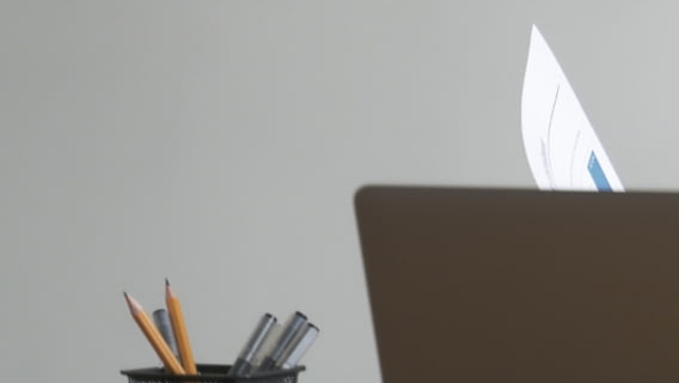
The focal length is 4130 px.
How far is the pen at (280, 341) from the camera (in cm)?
241.3
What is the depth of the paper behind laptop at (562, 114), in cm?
239.8
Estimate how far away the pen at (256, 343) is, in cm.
240.4
